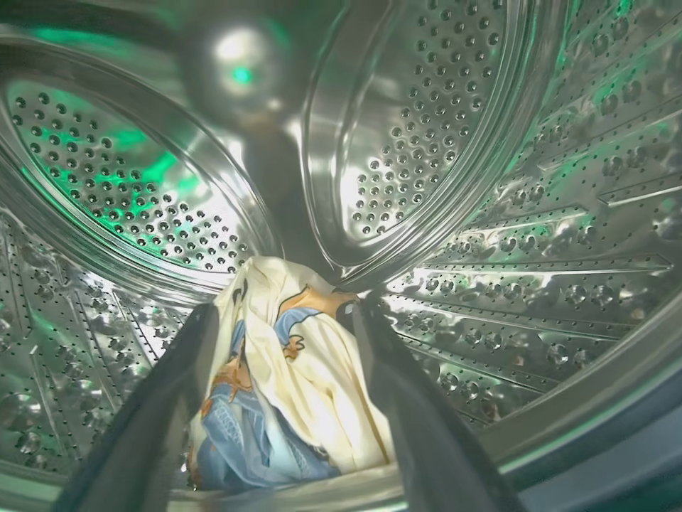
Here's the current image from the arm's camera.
Question: what is distance of pixel (x=373, y=177) to the camera
Give it in cm. Answer in JSON.
Answer: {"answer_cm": 33.6}

Question: What is the depth value of pixel (x=513, y=176) (cm)? Answer in JSON.
Answer: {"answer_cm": 30.4}

Question: What depth would a depth sensor at the camera report for pixel (x=519, y=60) (cm)? Answer in JSON.
Answer: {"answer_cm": 28.1}

Question: how far away is pixel (x=393, y=90) from the camera in this shot
Give it in cm. Answer in JSON.
Answer: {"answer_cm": 29.7}

Question: Depth estimate for pixel (x=415, y=289), please. Give it in cm. Answer in JSON.
Answer: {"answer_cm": 34.4}

Question: Pixel (x=8, y=84) is how far from the camera (cm)? Answer in JSON.
Answer: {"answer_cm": 22.6}

Question: Tell me how far into the scene pixel (x=3, y=60) sits, measured from the camera. Give it in cm. Answer in JSON.
Answer: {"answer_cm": 21.4}

